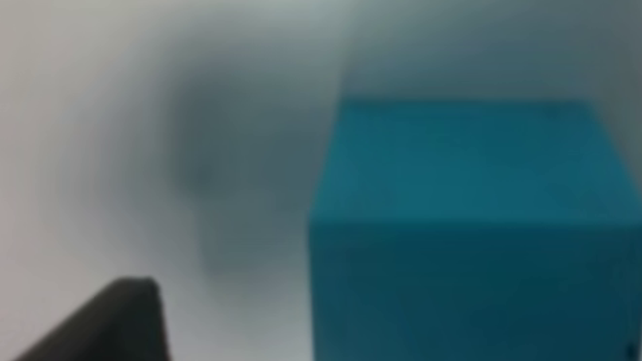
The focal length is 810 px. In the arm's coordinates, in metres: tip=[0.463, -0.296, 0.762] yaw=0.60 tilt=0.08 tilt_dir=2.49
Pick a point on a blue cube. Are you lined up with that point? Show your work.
Blue cube: pixel (477, 251)
Where the gripper would land: (424, 315)
Offset right in the image ≈ 0.006 m
Offset up in the image ≈ 0.021 m
Image right, in the arm's axes = (cos(yaw), sin(yaw)) = (cos(0.60), sin(0.60)) = (0.825, 0.565)
Image up, in the arm's axes = (-sin(yaw), cos(yaw)) = (-0.565, 0.825)
Move = offset right × image right + offset up × image up = 0.006 × (0.825, 0.565) + 0.021 × (-0.565, 0.825) = (-0.007, 0.021) m
New position = tip + move = (0.463, -0.296) + (-0.007, 0.021) = (0.456, -0.275) m
Distance to move = √((-0.007)² + 0.021²) = 0.022 m
Lined up (within 0.02 m)? 0.022 ≥ 0.02, so no
